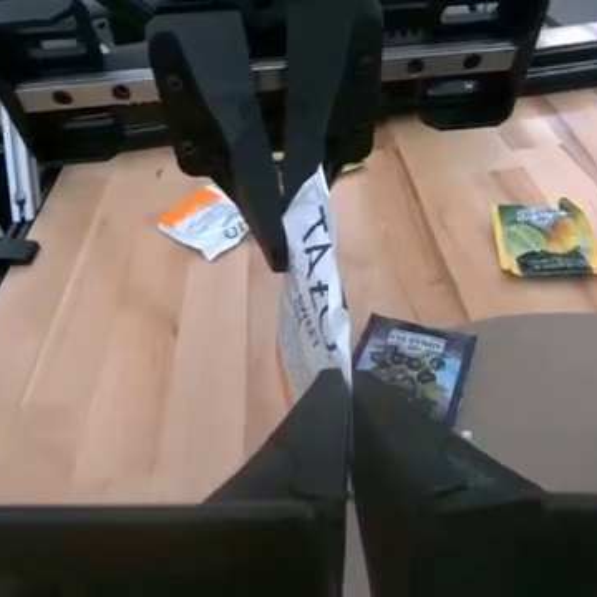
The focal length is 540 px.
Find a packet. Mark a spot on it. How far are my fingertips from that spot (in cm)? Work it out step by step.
Where the fingertips would meet: pixel (350, 393), depth ≈ 10.9 cm
Packet: pixel (543, 234), depth ≈ 36.8 cm
Forward = object depth - fingertip depth = 36.8 - 10.9 = 25.9 cm
Right of the fingertips ≈ 15.8 cm
Down from the fingertips ≈ -6.4 cm
Total distance = √(forward² + right² + down²) = √(25.9² + 15.8² + (-6.4)²) = 31.0 cm
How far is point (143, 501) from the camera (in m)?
0.27
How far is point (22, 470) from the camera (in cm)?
29.0
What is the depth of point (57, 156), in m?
0.20
